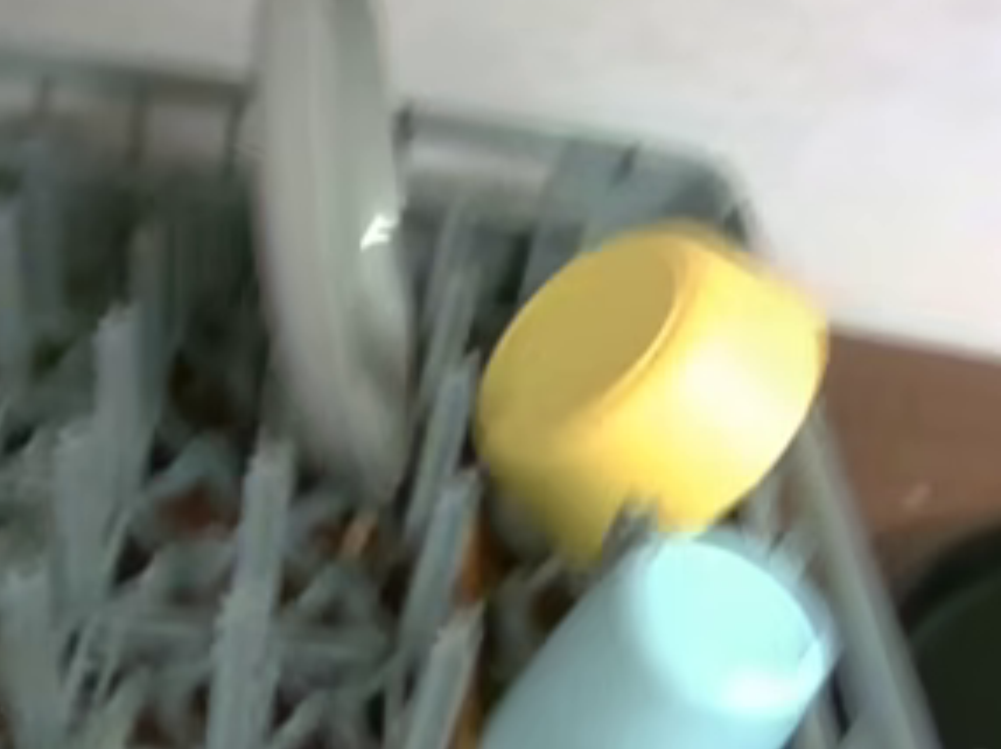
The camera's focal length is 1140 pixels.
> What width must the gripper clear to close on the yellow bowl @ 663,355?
10.7 cm
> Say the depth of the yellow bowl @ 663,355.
33.9 cm
